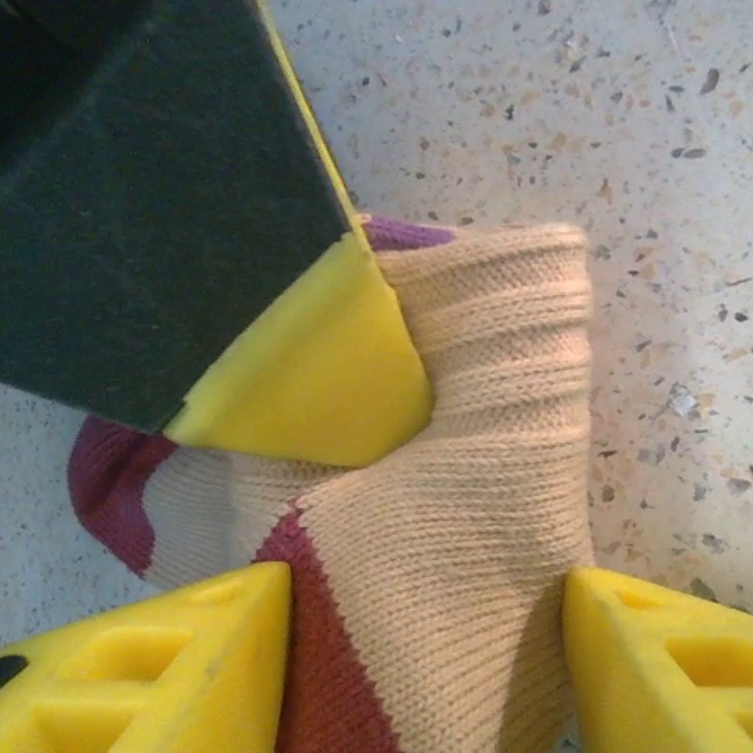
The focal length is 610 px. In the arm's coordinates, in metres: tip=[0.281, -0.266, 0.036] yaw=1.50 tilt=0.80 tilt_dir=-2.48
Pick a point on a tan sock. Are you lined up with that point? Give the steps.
Tan sock: pixel (466, 471)
Spot straight below the gripper: (427, 600)
Error right in the image ≈ 0.014 m
Error up in the image ≈ 0.021 m
Image right, in the arm's axes = (cos(yaw), sin(yaw)) = (cos(1.50), sin(1.50)) = (0.071, 0.997)
Image up, in the arm's axes = (-sin(yaw), cos(yaw)) = (-0.997, 0.071)
Move = error right · image right + error up · image up = 0.014 · (0.071, 0.997) + 0.021 · (-0.997, 0.071) = (-0.020, 0.015) m
Target = tip + move = (0.281, -0.266) + (-0.020, 0.015) = (0.261, -0.251) m
Length of the move = √((-0.020)² + 0.015²) = 0.025 m
Lined up (within 0.02 m)? 0.025 ≥ 0.02, so no
